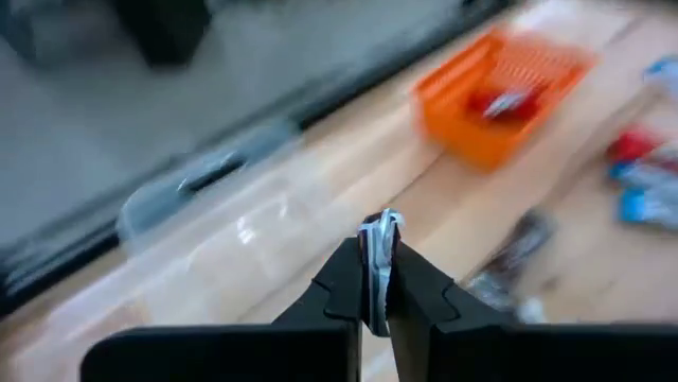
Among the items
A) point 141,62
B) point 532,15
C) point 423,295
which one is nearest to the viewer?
point 423,295

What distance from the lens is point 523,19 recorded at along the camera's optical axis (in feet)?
1.60

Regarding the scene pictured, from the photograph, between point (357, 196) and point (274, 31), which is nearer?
point (357, 196)

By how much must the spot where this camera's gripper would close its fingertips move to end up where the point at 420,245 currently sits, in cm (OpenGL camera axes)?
(5.7, -2.5, -18.5)

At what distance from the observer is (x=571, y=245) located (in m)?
0.28

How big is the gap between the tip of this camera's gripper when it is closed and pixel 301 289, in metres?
0.19

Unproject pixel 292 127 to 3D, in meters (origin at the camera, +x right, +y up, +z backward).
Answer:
(-0.055, 0.074, -0.384)

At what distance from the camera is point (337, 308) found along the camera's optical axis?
0.06m

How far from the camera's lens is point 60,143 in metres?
1.72

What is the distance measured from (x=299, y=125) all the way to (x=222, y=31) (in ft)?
7.91

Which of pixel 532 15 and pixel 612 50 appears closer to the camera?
pixel 612 50

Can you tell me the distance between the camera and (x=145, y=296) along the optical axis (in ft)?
0.95

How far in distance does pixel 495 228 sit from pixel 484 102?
0.14 m

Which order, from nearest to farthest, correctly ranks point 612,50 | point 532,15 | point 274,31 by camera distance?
point 612,50 < point 532,15 < point 274,31

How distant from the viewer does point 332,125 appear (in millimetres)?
395

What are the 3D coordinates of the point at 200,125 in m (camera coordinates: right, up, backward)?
(-0.742, 0.360, -1.797)

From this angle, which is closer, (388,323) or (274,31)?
(388,323)

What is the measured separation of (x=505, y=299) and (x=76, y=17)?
2079mm

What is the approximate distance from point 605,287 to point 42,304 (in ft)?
1.52

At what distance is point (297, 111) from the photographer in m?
0.39

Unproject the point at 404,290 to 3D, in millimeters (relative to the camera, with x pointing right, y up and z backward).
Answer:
(13, -21, -74)

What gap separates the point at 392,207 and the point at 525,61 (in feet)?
0.76

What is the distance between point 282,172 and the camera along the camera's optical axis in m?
0.36

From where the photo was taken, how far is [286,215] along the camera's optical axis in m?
0.33

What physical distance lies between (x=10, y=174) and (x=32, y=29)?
67.6cm

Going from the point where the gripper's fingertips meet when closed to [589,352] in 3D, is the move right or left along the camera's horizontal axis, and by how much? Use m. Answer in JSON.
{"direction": "right", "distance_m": 0.016}

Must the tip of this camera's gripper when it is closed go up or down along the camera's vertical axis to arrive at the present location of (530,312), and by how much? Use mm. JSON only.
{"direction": "down", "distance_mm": 66}
